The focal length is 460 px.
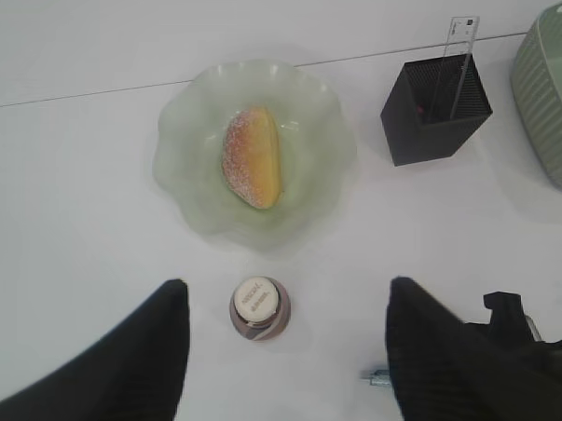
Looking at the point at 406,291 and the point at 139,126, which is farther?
the point at 139,126

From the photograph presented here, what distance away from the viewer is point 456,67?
0.477m

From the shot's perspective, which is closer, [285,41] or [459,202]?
[459,202]

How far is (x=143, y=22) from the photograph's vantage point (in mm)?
606

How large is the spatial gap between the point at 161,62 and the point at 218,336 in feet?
1.149

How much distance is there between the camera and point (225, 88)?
0.532m

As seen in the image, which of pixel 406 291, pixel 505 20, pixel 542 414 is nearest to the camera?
pixel 542 414

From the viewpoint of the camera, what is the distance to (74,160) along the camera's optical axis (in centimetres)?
54.9

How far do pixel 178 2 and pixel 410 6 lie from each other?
315 mm

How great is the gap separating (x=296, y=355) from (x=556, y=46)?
49.1 centimetres

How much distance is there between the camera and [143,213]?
53.0cm

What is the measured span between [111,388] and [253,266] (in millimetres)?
440

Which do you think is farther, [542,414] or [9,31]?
[9,31]

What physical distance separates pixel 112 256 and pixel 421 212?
35.4cm

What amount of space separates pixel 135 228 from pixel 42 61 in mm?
263

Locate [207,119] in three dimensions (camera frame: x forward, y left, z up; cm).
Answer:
(53.8, 8.7, 10.8)

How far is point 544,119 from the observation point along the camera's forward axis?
0.505 m

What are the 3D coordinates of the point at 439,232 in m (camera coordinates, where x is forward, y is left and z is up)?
(0.524, -0.180, -0.025)

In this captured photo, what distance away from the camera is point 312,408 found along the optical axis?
0.471 m

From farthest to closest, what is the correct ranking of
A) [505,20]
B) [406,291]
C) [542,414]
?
[505,20]
[406,291]
[542,414]

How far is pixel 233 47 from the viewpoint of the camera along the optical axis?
0.596 meters

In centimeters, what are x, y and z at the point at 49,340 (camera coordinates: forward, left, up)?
(49.0, 24.2, -13.6)

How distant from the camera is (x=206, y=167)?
1.757ft
